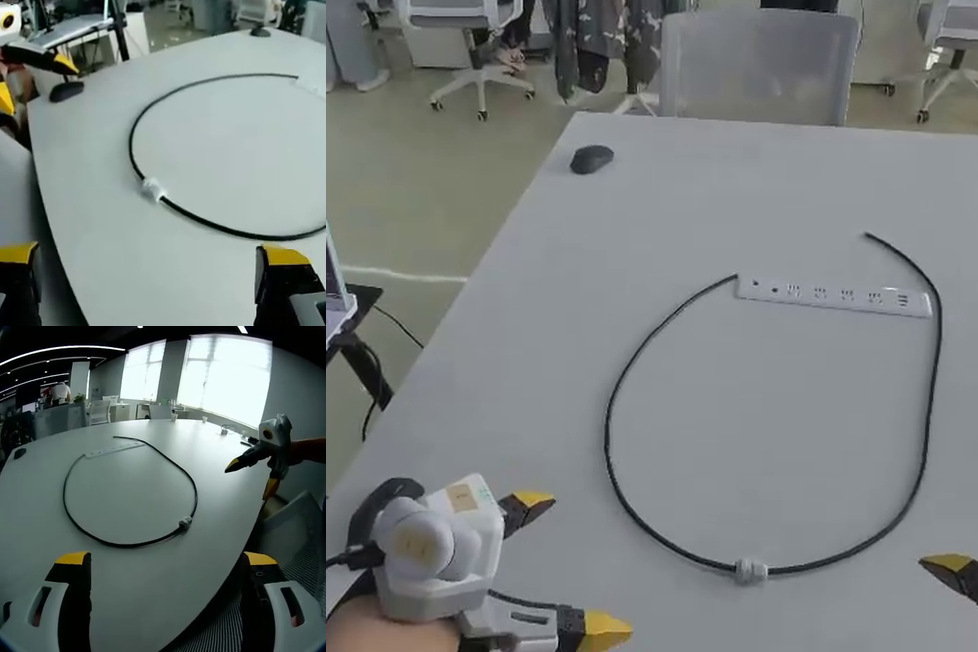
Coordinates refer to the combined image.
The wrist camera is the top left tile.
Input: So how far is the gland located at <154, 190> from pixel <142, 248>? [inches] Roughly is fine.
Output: Close to 3 in.
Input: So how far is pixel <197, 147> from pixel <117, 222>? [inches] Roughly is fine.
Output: Close to 6 in.
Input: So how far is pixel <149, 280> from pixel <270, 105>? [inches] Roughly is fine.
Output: Close to 15 in.
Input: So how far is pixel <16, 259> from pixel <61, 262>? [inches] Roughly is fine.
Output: Close to 6 in.
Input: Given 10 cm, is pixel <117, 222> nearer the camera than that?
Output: no
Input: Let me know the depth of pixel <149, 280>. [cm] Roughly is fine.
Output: 20 cm from the camera.
